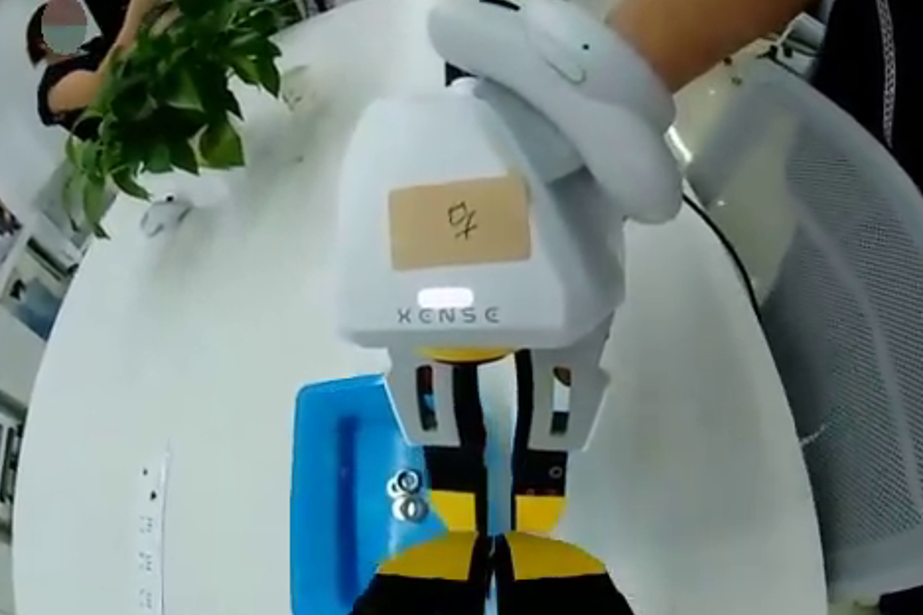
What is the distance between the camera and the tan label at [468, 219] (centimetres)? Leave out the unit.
7.1
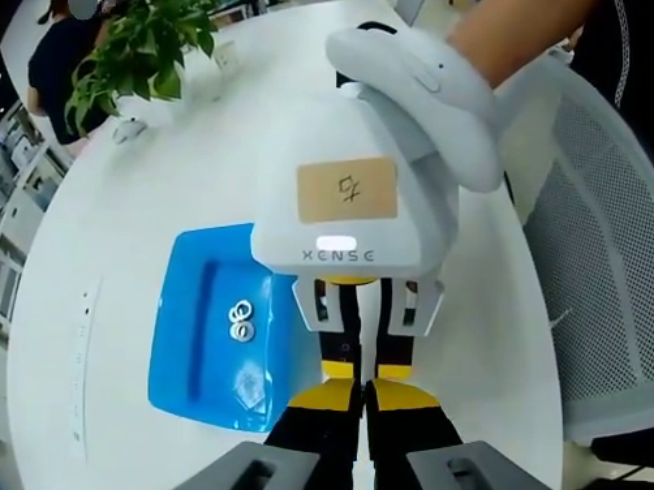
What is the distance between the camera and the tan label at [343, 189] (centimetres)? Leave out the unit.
6.8
